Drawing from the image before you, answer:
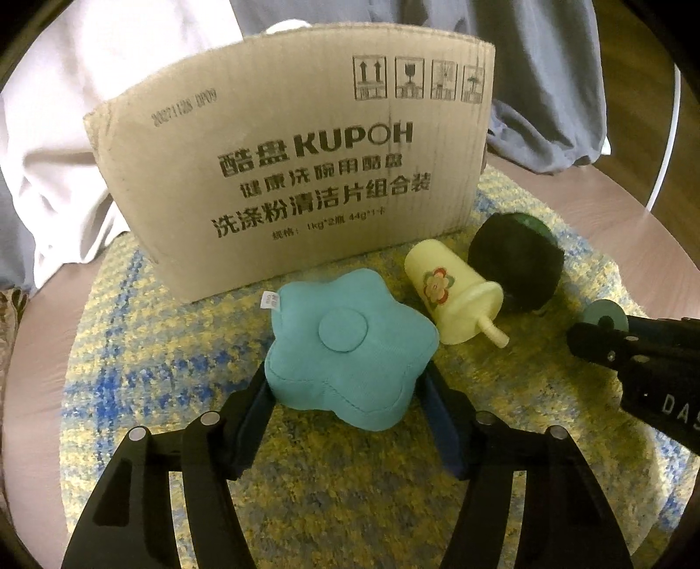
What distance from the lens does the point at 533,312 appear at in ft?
0.483

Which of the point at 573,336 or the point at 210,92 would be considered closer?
the point at 210,92

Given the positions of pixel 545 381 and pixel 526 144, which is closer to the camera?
pixel 545 381

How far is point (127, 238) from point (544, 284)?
0.430 metres

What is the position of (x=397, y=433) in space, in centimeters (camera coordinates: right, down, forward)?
(2.4, 6.5, 11.4)

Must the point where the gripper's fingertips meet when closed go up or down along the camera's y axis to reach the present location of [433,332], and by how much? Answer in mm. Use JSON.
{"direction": "up", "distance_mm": 19}

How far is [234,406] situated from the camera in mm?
81

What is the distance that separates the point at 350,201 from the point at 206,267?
99 millimetres

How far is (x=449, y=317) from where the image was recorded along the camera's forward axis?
0.122 meters

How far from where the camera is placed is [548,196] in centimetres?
25.9

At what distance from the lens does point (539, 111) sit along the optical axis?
267mm

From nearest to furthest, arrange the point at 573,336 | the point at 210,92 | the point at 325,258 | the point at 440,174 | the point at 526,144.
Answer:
the point at 210,92 < the point at 573,336 < the point at 440,174 < the point at 325,258 < the point at 526,144

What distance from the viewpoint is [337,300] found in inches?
4.82

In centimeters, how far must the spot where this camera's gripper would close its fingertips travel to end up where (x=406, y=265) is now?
7.2

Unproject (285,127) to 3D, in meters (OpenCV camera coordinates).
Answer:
(-0.029, -0.081, 0.108)

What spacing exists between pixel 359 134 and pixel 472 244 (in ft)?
0.293

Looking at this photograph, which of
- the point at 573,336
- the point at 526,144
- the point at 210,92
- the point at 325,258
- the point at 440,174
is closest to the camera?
the point at 210,92

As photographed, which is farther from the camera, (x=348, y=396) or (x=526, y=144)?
(x=526, y=144)

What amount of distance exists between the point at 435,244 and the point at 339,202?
6.2 centimetres

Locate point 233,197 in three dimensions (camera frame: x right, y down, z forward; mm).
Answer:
(-60, -53, 128)

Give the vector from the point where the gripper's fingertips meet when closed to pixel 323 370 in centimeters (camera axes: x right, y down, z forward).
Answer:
(-0.8, -0.6, -2.8)

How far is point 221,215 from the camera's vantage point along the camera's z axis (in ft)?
0.436

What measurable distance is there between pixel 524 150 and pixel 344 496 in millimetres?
475

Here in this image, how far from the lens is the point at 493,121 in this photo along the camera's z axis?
327mm

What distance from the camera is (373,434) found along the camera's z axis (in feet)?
0.377

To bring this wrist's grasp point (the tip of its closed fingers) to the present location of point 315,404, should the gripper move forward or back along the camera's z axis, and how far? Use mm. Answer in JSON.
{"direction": "back", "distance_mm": 29}

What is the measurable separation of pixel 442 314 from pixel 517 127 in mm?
423
